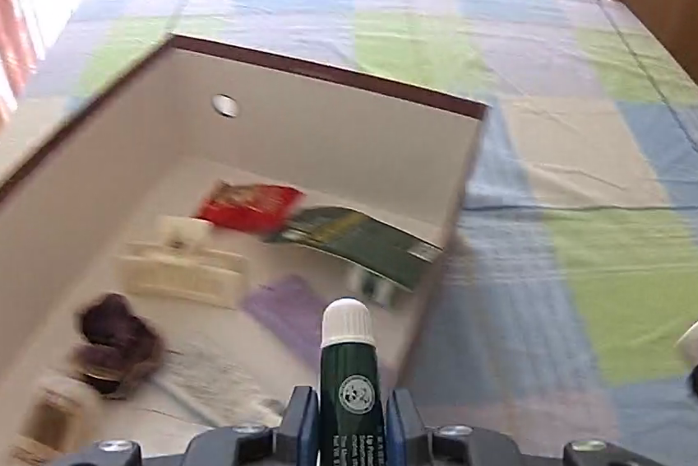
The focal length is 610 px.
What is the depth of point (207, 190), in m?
0.489
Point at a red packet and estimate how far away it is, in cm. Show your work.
Position in the image: (250, 206)
Edge pixels: (247, 234), (252, 184)
Size in pixels = sqrt((252 - 247)^2 + (234 - 184)^2) = 50 px
Actual size: about 3.7 cm
Depth = focal length * actual size / size in pixels = 610 * 3.7 / 50 = 45.1 cm
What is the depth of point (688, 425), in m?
0.365
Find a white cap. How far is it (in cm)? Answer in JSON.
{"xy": [348, 324], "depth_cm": 16.1}
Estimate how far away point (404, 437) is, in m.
0.108
